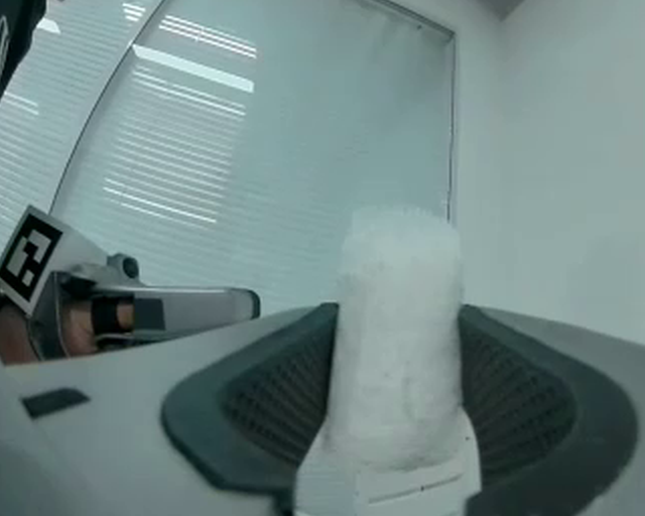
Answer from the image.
The point at (359, 57) appears at a camera distance of 92.7 cm.
The Euclidean distance from the point at (214, 21) to the point at (359, 57) measures 53.2 cm.
The camera is separated from the point at (138, 254) by 76.8 cm.
The point at (212, 152) lies at a distance from the point at (138, 254) of about 33.1 cm.
In this image, the depth of the point at (537, 65) is roughly 87.7 cm.
From where the picture was taken, the point at (212, 152) is about 81.4 cm away.
The actual distance between the point at (541, 275) and the point at (559, 71) is close to 78.5 cm.
From the look of it, the point at (214, 21) is 82.3 cm from the camera.
